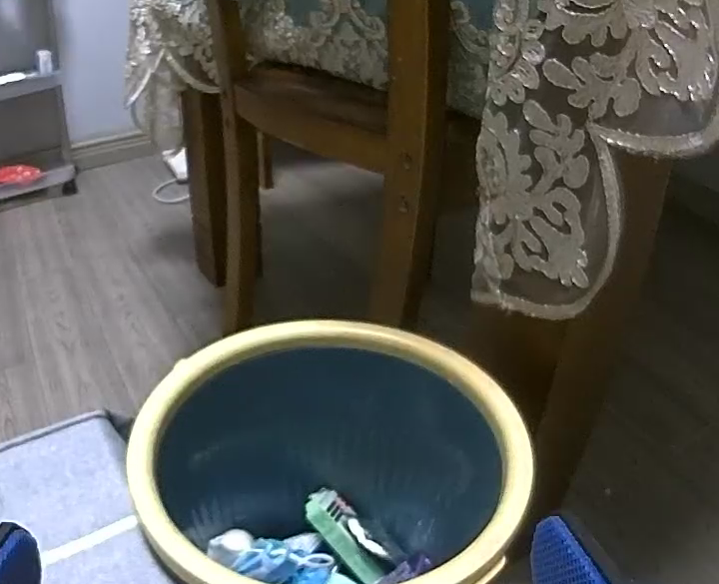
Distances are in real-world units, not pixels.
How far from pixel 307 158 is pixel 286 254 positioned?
57.8 cm

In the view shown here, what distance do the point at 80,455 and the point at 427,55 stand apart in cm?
38.2

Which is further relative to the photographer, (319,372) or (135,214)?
(135,214)

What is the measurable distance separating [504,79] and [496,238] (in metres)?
0.114

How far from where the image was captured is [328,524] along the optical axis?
1.601ft

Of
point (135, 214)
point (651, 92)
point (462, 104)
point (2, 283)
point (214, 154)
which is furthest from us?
point (135, 214)

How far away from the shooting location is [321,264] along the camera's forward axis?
1140 mm

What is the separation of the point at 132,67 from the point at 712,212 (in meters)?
1.472

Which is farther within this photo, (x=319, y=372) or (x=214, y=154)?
(x=214, y=154)

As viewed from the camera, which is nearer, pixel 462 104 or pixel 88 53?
pixel 462 104

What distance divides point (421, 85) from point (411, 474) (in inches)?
12.56

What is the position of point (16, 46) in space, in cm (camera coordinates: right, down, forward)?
(-83.3, -64.2, 128.3)

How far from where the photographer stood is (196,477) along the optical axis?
1.440 feet

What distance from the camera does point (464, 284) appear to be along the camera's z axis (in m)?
1.101

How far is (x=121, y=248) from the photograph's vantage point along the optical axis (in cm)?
116.9

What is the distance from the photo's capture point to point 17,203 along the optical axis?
1.390 metres

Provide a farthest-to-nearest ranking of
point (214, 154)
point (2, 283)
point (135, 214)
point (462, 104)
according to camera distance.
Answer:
point (135, 214), point (2, 283), point (214, 154), point (462, 104)

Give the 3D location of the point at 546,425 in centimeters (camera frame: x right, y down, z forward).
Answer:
(14.8, 10.1, 45.7)

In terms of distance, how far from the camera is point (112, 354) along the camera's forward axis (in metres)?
0.868

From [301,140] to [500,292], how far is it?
10.37 inches

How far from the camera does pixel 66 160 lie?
1452 mm

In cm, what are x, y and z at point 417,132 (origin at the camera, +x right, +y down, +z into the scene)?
(4.7, -12.5, 47.0)

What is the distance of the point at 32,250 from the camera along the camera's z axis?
1.161 meters
